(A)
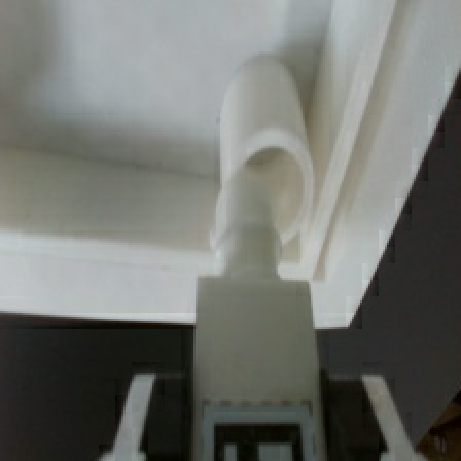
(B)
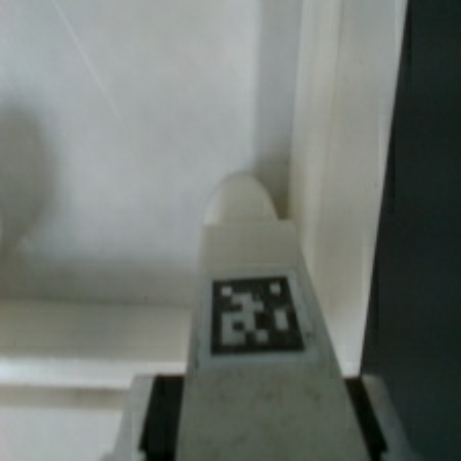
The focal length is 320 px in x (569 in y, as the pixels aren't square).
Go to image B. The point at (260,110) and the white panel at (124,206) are 6.1cm apart.
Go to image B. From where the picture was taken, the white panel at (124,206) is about 13.6cm away.
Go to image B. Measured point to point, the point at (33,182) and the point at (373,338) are 15.6cm apart.
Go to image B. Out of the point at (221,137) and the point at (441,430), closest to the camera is the point at (221,137).
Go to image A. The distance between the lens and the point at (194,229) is 13.2cm.
